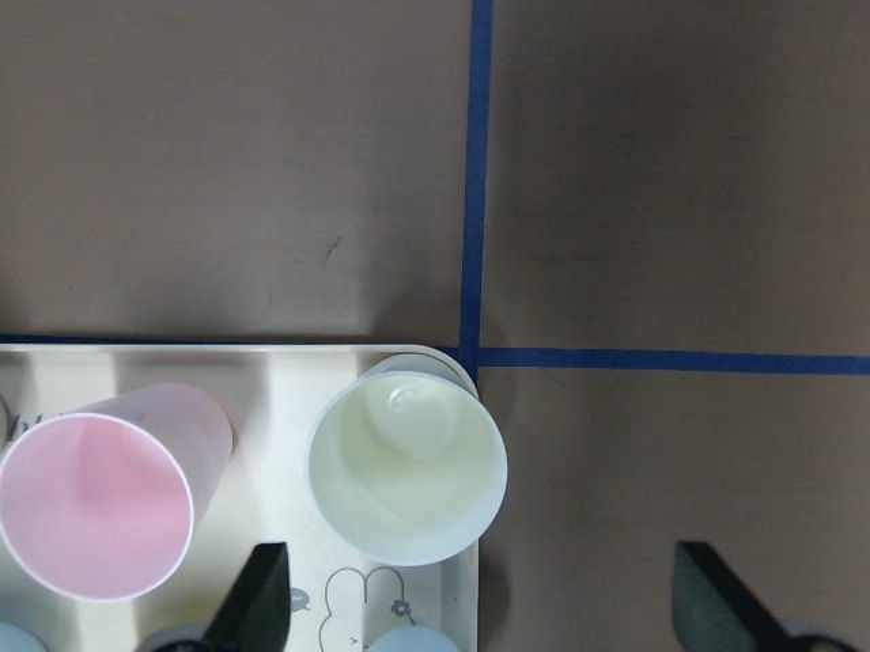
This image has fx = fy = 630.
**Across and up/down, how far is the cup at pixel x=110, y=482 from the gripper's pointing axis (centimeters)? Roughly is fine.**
Left: 17 cm and down: 3 cm.

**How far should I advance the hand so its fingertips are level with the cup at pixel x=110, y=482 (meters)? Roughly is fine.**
Roughly 0.13 m.

